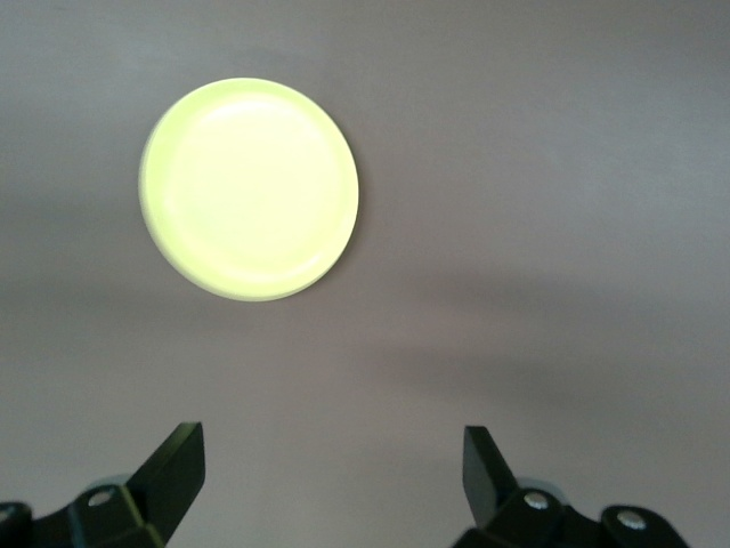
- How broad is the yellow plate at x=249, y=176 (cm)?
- That'd be about 19.0 cm.
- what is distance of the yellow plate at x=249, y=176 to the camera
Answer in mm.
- I'd estimate 385 mm.
